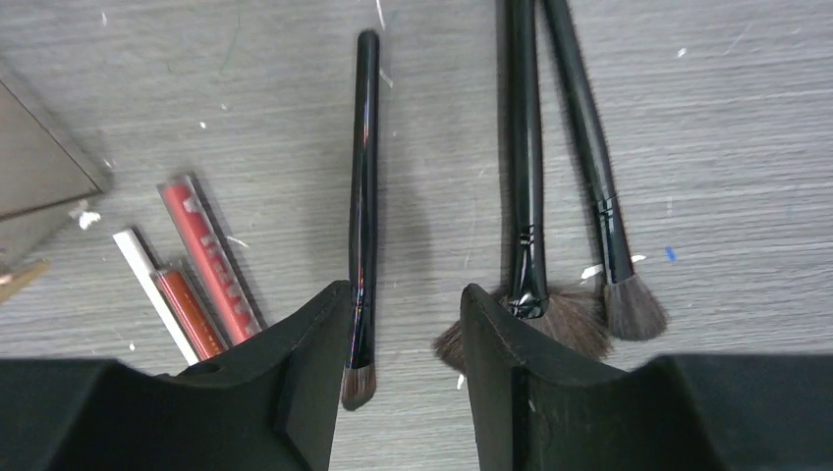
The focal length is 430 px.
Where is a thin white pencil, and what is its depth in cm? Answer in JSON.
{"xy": [126, 237], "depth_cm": 18.1}
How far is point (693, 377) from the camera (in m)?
0.033
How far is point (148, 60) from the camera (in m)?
0.166
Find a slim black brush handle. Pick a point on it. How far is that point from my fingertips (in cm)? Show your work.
Where the fingertips would meet: pixel (402, 292), depth: about 14.9 cm
Slim black brush handle: pixel (365, 120), depth: about 16.7 cm
Ahead = object depth - fingertip depth = 16.7 - 14.9 = 1.8 cm
Right of the fingertips: about -1.5 cm
Down from the fingertips: about -6.6 cm
Distance = sqrt(ahead^2 + right^2 + down^2) = sqrt(1.8^2 + (-1.5)^2 + (-6.6)^2) = 7.0 cm
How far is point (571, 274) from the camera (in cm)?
19.4
